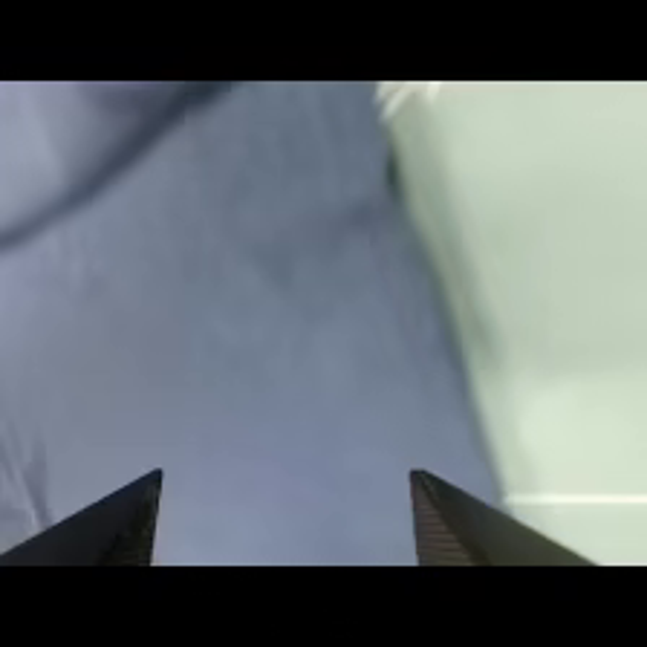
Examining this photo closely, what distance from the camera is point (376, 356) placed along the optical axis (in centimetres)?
21.6

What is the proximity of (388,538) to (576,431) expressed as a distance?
88 millimetres

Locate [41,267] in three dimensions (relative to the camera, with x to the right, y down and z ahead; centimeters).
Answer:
(-11.7, -4.5, 32.6)

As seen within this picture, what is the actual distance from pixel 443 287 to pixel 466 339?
1.7cm

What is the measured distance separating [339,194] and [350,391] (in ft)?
0.22

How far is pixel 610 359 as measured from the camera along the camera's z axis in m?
0.17

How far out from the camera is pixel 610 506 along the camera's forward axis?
0.602 feet

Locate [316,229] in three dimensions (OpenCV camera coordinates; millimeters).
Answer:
(11, -41, 211)

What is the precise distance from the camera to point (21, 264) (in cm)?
33.5

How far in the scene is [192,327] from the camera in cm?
27.1

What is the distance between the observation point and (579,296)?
0.17 metres

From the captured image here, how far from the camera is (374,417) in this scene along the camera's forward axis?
227mm

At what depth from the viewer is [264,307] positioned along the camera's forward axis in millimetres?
240

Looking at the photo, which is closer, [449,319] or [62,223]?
[449,319]

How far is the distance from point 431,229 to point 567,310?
42 millimetres

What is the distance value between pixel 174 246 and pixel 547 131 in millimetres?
146

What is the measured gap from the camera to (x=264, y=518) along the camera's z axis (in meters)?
0.29

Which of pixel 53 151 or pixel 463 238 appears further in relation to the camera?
pixel 53 151

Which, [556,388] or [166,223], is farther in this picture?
[166,223]

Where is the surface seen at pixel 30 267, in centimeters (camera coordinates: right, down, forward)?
(-12.5, -4.6, 33.2)

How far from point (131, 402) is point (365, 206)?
0.568 ft
